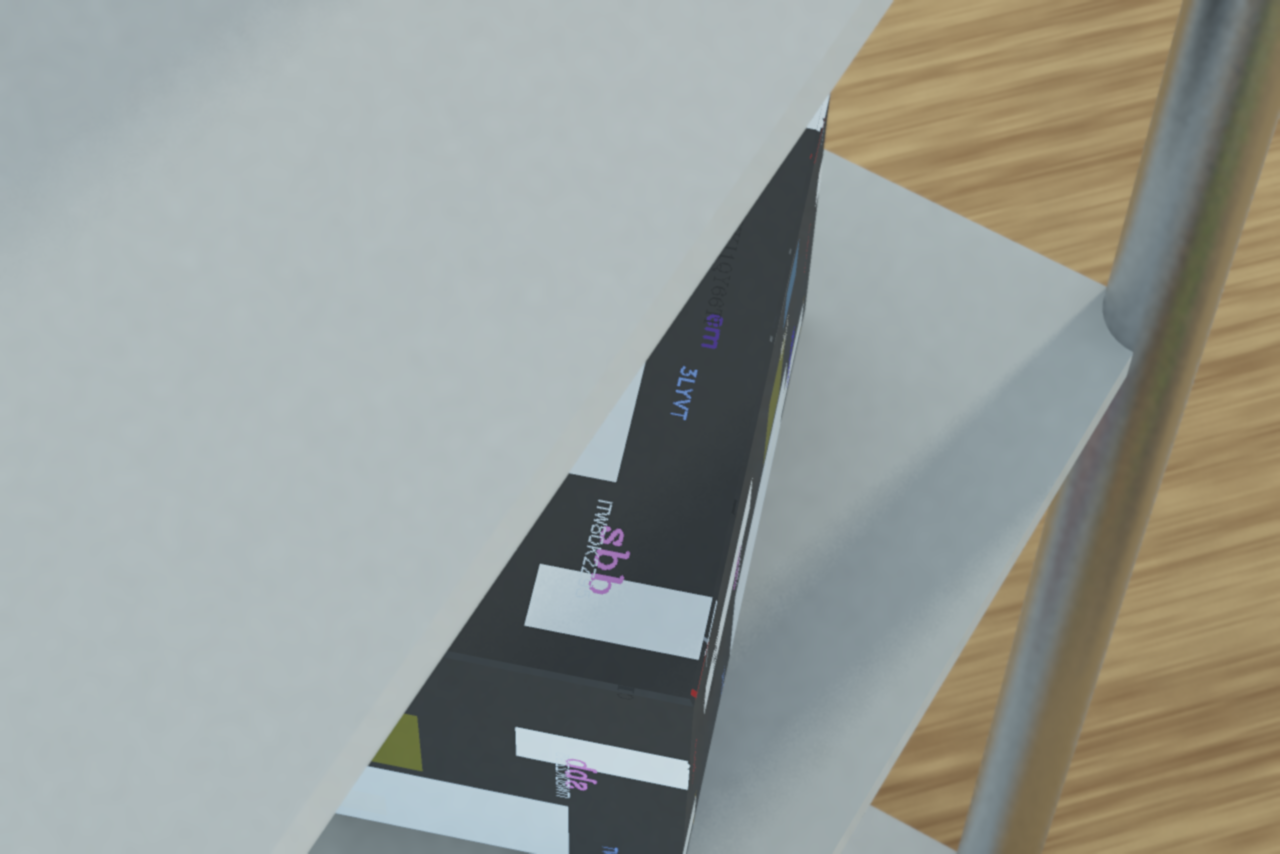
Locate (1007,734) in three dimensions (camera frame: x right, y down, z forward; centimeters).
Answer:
(8.6, 7.2, 76.6)

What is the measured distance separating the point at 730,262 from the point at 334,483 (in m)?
0.260

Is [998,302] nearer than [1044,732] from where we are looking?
Yes

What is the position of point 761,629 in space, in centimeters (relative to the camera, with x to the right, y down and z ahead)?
(2.1, 3.6, 58.1)

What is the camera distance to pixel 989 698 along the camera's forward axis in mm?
890

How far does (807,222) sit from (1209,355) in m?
0.409

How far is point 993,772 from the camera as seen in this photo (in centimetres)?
78.7

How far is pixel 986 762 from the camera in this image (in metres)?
0.790

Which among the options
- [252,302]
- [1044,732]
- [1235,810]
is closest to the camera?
[252,302]

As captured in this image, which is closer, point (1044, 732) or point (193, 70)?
point (193, 70)

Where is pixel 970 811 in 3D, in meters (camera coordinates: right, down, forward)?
(0.082, 0.096, 0.820)

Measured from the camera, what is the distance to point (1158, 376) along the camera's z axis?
616mm

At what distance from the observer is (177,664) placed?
0.270 m

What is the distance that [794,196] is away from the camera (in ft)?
1.772

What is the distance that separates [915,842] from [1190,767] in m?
0.080

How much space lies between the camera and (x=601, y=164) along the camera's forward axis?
29.6 centimetres

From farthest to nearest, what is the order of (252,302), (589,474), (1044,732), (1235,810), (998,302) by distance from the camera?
(1235,810), (1044,732), (998,302), (589,474), (252,302)

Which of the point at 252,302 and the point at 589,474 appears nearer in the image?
the point at 252,302

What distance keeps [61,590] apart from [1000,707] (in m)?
0.510

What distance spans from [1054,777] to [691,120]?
50.4 centimetres

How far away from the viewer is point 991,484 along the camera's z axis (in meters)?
0.596

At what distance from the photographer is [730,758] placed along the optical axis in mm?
569

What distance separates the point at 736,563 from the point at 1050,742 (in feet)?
0.786
